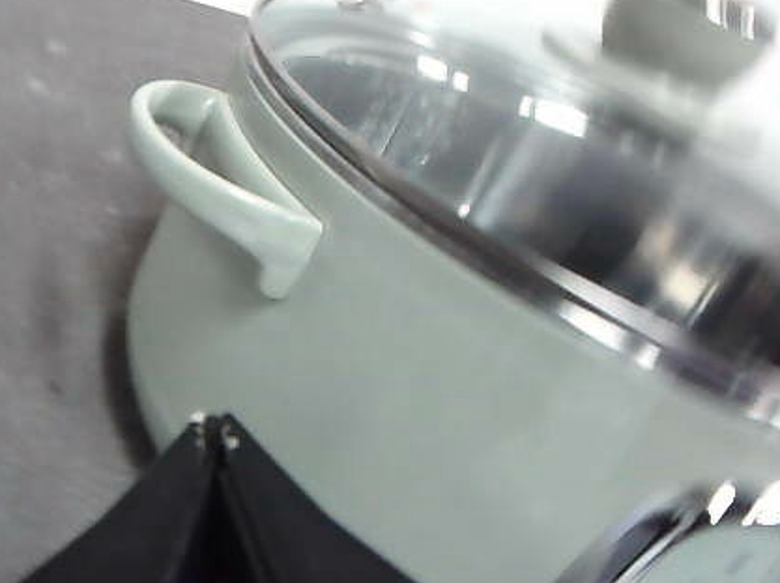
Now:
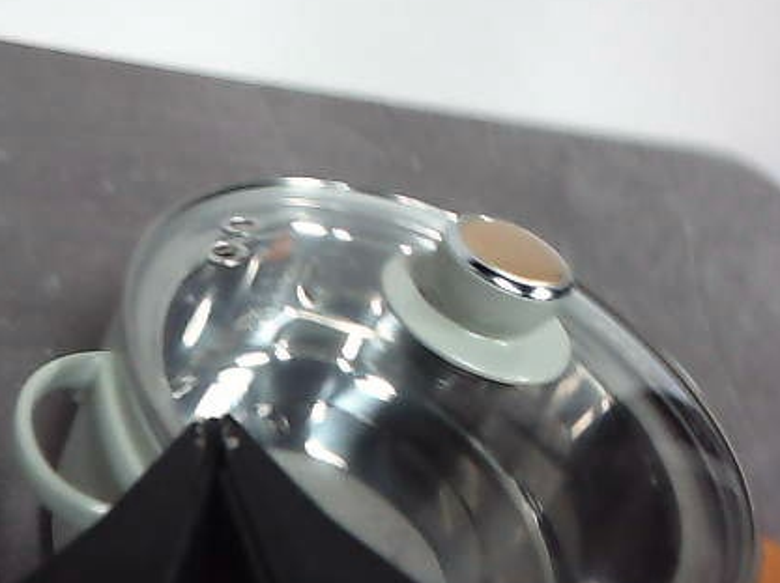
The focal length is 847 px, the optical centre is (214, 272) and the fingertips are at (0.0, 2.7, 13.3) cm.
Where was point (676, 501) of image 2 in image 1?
out of view
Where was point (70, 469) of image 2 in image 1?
[150, 276]
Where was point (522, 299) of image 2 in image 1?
[728, 34]
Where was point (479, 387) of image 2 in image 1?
[670, 150]
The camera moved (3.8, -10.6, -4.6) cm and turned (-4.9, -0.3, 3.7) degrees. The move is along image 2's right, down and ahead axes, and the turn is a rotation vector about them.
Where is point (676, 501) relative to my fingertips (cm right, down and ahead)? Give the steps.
Match in image 1: out of view, so can't triangulate
Estimated depth ≈ 32.0 cm
Right of the camera ≈ 17.3 cm
Down from the camera ≈ 8.6 cm
Offset = (right, down, depth) − fingertips = (17.3, 8.6, 32.0) − (0.0, 2.7, 13.3) = (17.3, 5.9, 18.7) cm
Between the fingers? no
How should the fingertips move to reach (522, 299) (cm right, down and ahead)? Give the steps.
Match in image 1: (728, 34)
Lens distortion: small
Corrected for the turn = (728, 34) rotated by (4.9, 0.3, -3.7) degrees = (730, -82)
Parallax in y = -82 − 299 = -381 px
Pixels from centre = -82 − 272 = -354 px
Depth = (focal length × move down − pixels from centre × move ahead) ÷ parallax = (847 × (-10.6) − (-354) × (-4.6)) ÷ (-381) = (-8978.2 − 1628.4) ÷ (-381) = -10606.6 ÷ (-381) = 27.8 cm
Right of the camera = (x − centre x) × depth ÷ focal length = (522 − 214) × 27.8 ÷ 847 = 10.1 cm
Down from the camera = (y − centre y) × depth ÷ focal length = (299 − 272) × 27.8 ÷ 847 = 0.9 cm
Offset = (right, down, depth) − fingertips = (10.1, 0.9, 27.8) − (0.0, 2.7, 13.3) = (10.1, -1.8, 14.5) cm
Between the fingers? no
